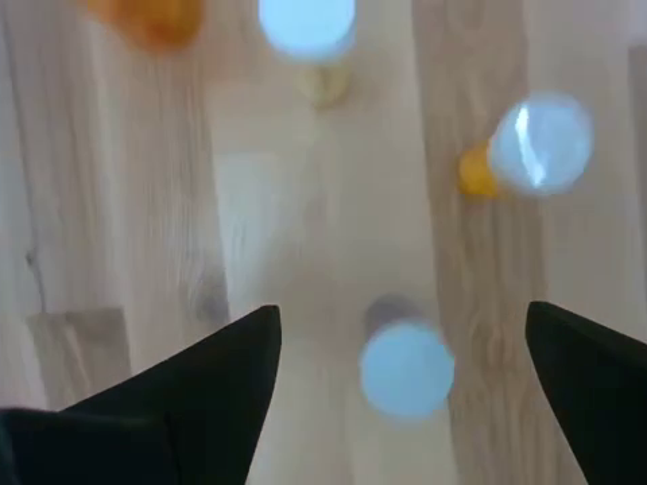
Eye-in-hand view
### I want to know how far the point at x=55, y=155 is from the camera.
Approximately 192 mm.

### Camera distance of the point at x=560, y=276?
Approximately 178 mm.

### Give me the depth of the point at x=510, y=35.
Approximately 180 mm.

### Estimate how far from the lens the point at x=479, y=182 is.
Approximately 162 mm.

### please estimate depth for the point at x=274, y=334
Approximately 100 mm.

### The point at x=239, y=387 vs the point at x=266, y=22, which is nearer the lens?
The point at x=239, y=387.

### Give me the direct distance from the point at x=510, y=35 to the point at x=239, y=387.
Approximately 179 mm.

